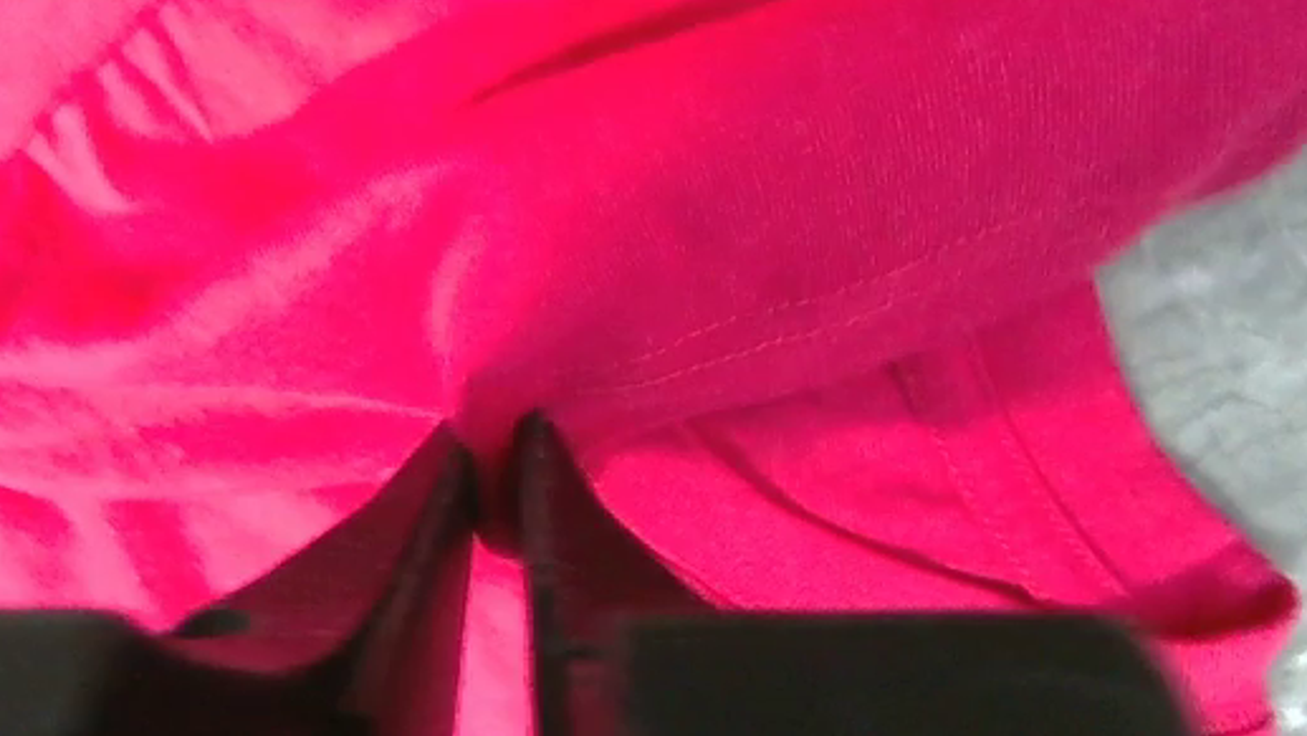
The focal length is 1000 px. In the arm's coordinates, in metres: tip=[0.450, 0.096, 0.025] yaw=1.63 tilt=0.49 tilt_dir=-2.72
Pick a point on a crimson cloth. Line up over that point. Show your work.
Crimson cloth: pixel (218, 104)
Going straight down, the gripper lands at: (498, 444)
Offset right in the image: about -0.040 m
Offset up in the image: about 0.048 m
Image right, in the arm's axes = (cos(yaw), sin(yaw)) = (cos(1.63), sin(1.63)) = (-0.059, 0.998)
Image up, in the arm's axes = (-sin(yaw), cos(yaw)) = (-0.998, -0.059)
Move = offset right * image right + offset up * image up = -0.040 * (-0.059, 0.998) + 0.048 * (-0.998, -0.059) = (-0.046, -0.043) m
New position = tip + move = (0.450, 0.096) + (-0.046, -0.043) = (0.404, 0.053) m
Distance to move = sqrt((-0.046)^2 + (-0.043)^2) = 0.063 m
Lined up to begin with (within 0.02 m)? 0.063 >= 0.02, so no
